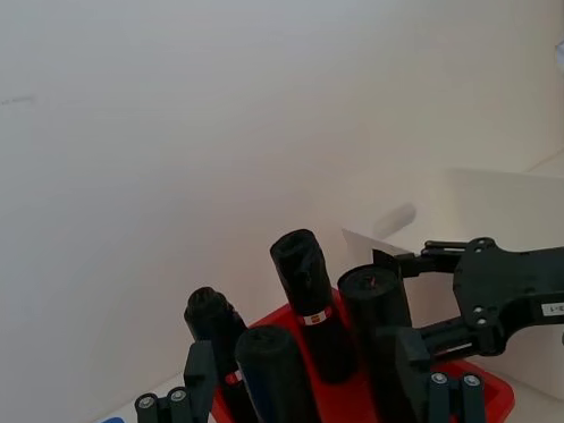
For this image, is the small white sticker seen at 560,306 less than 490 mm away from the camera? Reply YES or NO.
YES
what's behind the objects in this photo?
there's a plain, pale wall behind them.
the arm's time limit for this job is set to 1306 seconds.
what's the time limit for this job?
1306 seconds
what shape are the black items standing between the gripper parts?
they're tall cylinders with round tops.
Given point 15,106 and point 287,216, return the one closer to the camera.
point 15,106
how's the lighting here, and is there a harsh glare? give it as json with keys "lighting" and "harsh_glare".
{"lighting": "dim and soft", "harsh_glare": false}
